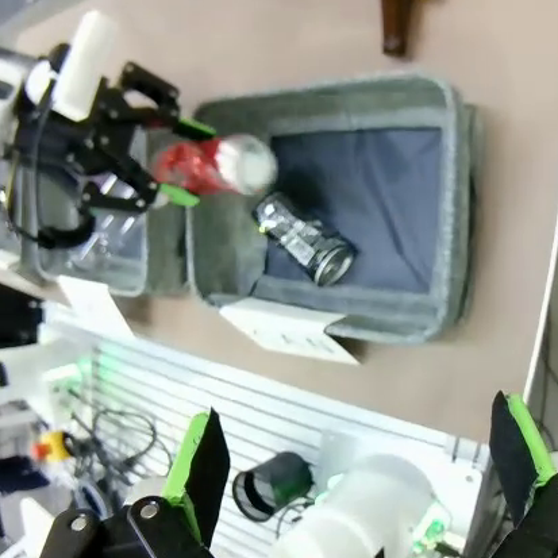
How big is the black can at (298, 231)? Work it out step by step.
True span ~ 11.9 cm
Edges: (265, 199), (343, 274)
Span in the image = sqrt((343 - 265)**2 + (274 - 199)**2) = 108 px
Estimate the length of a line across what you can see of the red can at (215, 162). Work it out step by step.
True span ~ 4.5 cm
Edges: (215, 139), (215, 192)
Span in the image = 192 - 139 = 53 px
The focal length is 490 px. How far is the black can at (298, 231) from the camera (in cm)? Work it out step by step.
Depth = focal length * true span / span in the image = 490 * 11.9 / 108 = 54.0 cm
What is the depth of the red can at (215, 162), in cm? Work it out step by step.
Depth = focal length * true span / span in the image = 490 * 4.5 / 53 = 41.6 cm
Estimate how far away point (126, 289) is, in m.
0.580
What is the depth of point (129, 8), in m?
0.687
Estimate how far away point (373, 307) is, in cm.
50.8
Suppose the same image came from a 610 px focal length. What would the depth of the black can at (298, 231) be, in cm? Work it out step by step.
Depth = focal length * true span / span in the image = 610 * 11.9 / 108 = 67.2 cm
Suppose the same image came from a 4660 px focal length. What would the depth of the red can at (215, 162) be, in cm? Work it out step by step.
Depth = focal length * true span / span in the image = 4660 * 4.5 / 53 = 395.7 cm
